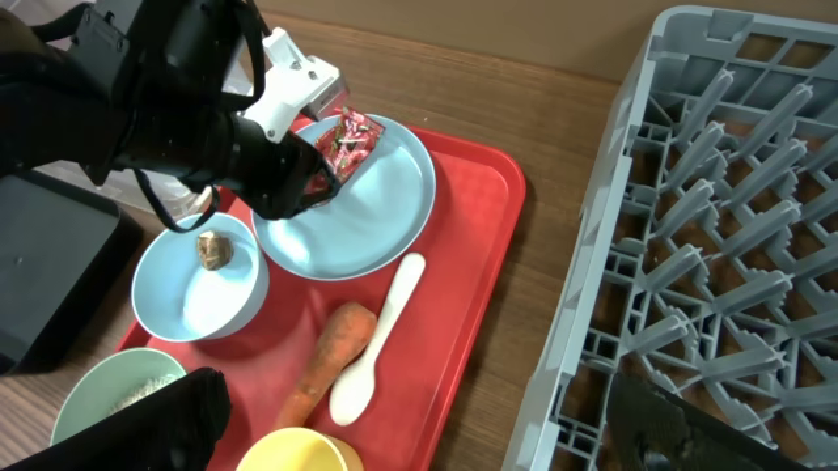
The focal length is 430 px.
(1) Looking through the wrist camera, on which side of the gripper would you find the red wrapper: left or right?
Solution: left
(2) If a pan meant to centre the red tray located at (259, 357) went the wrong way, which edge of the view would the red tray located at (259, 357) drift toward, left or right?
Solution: left
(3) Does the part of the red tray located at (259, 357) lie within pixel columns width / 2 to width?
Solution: no
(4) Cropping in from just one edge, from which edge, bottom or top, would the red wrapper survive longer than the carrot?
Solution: bottom
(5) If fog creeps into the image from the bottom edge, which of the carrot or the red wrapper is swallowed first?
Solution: the carrot
